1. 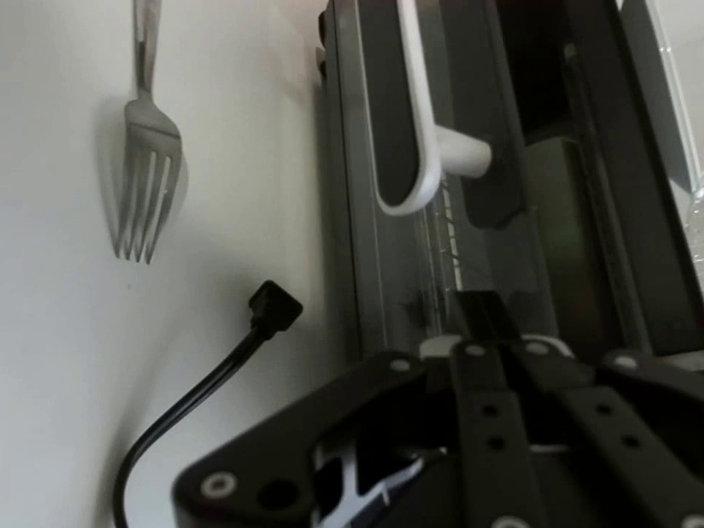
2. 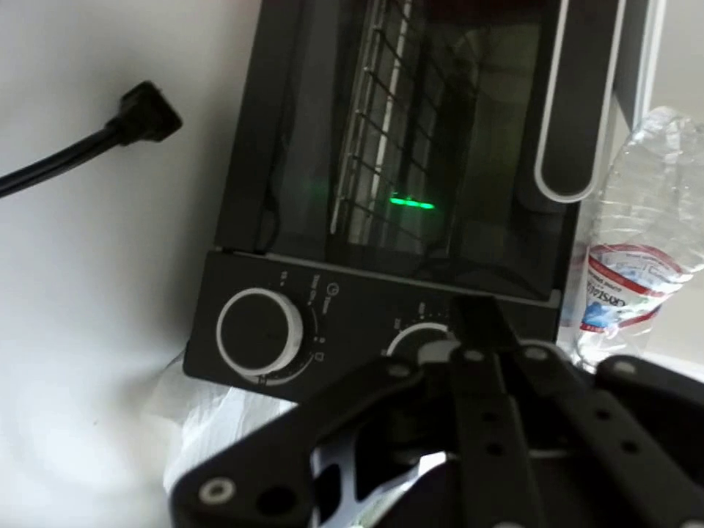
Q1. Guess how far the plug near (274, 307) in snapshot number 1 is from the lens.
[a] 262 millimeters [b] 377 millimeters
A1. [a] 262 millimeters

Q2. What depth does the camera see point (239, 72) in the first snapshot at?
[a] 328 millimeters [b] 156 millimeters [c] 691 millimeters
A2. [a] 328 millimeters

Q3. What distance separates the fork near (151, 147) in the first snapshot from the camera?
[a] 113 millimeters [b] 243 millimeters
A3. [b] 243 millimeters

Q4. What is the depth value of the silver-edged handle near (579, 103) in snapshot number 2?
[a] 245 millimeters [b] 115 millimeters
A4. [a] 245 millimeters

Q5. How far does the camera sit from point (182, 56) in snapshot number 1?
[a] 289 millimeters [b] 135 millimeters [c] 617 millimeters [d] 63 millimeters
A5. [a] 289 millimeters

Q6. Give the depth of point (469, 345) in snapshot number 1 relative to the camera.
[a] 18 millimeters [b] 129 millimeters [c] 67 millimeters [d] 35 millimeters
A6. [b] 129 millimeters

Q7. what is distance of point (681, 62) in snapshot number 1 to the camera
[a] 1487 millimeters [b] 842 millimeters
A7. [b] 842 millimeters

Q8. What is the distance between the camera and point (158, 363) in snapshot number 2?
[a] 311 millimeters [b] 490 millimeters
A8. [a] 311 millimeters

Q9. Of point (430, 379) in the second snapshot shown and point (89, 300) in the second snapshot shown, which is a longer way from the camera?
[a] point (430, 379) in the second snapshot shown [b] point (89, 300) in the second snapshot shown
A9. [b] point (89, 300) in the second snapshot shown

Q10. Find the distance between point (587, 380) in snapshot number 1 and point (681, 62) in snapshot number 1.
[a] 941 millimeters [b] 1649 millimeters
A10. [a] 941 millimeters

